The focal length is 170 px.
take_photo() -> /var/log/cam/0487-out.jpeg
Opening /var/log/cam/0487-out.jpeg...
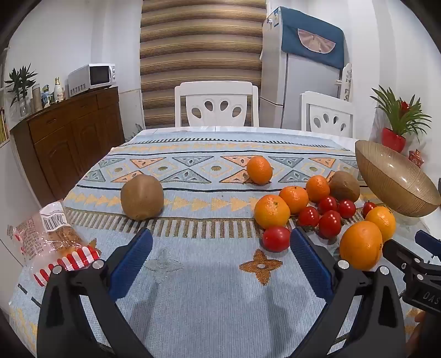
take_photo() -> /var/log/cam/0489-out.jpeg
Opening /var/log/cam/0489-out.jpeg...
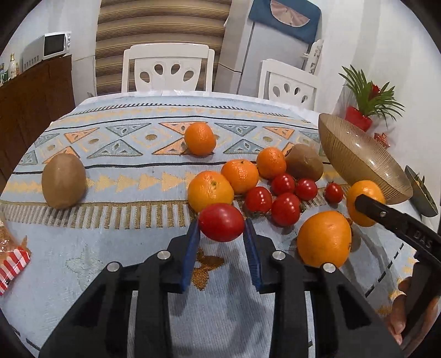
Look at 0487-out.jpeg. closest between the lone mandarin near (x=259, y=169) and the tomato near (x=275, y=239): The tomato.
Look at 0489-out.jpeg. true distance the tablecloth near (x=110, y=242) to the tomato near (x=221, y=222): 0.10 metres.
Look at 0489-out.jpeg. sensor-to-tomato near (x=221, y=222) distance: 0.11 metres.
